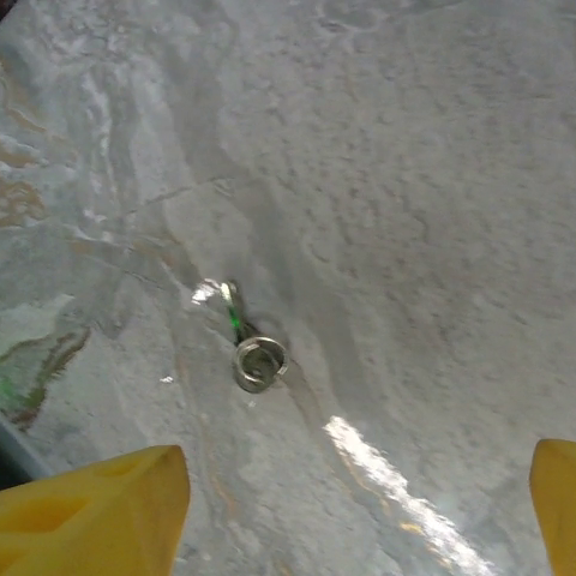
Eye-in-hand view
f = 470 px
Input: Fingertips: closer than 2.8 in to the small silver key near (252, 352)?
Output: Yes.
